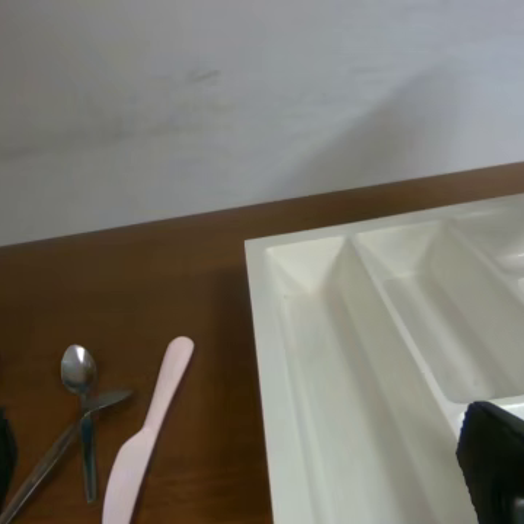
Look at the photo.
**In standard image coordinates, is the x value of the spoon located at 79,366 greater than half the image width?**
No.

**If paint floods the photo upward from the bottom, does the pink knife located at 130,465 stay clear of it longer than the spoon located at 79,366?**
No.

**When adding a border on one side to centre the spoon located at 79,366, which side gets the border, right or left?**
Left.

